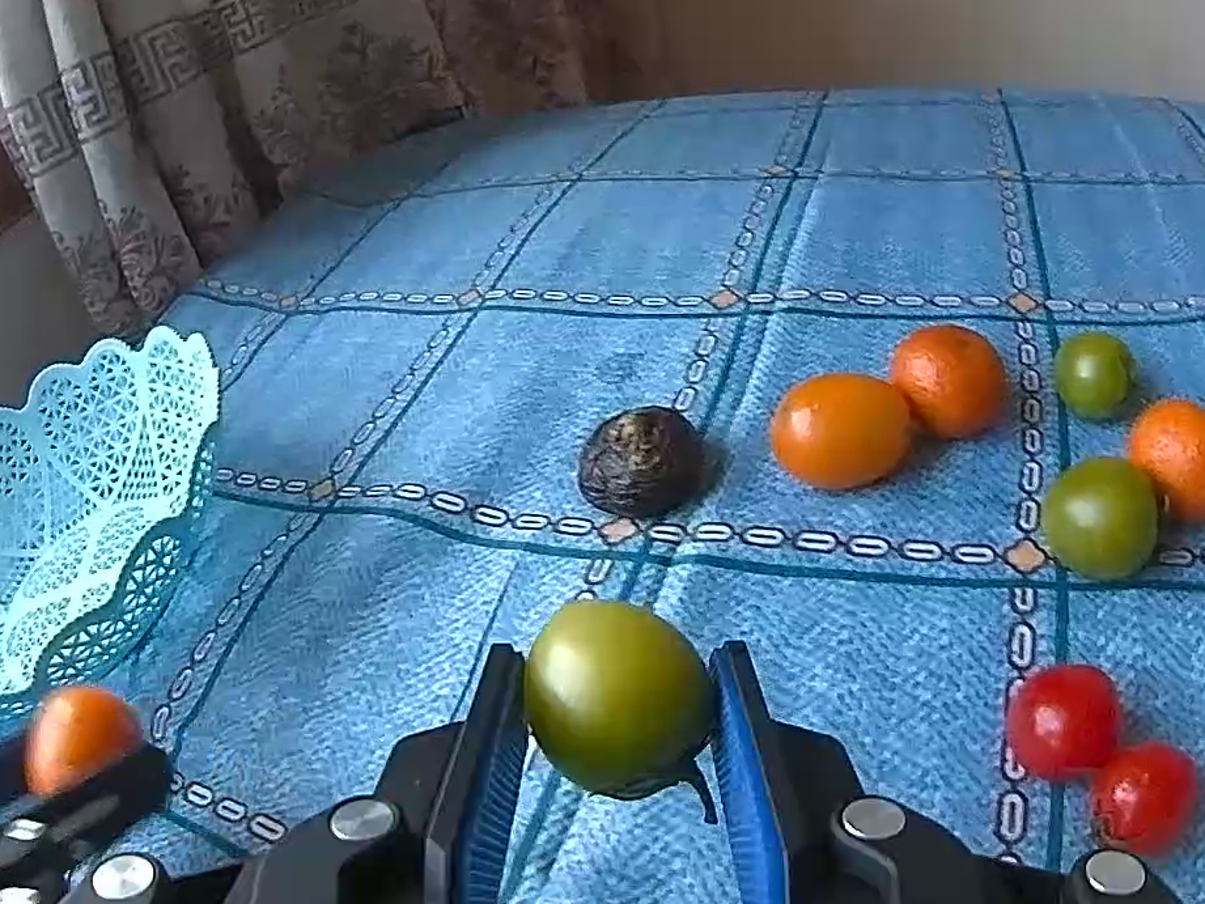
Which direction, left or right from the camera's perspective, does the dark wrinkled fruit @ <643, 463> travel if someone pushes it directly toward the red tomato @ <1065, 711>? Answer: right
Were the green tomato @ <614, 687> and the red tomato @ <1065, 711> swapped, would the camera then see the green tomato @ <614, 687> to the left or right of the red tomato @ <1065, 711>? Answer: right
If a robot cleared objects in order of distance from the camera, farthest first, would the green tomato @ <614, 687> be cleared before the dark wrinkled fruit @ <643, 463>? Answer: no
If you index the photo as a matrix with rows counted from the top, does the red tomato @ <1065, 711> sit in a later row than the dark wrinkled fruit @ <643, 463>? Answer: yes
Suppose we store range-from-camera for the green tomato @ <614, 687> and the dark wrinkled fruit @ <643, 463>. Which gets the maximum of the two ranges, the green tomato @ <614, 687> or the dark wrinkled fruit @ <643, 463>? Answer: the dark wrinkled fruit
